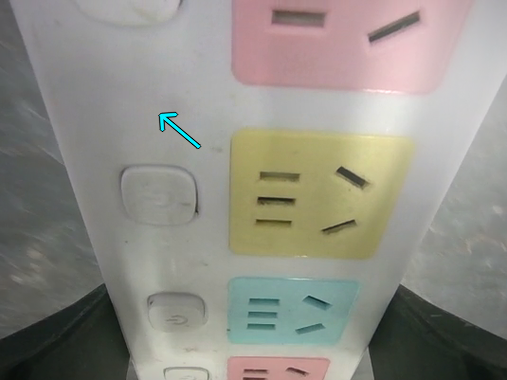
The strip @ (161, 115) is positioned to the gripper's left.
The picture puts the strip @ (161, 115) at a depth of 6.8 cm.
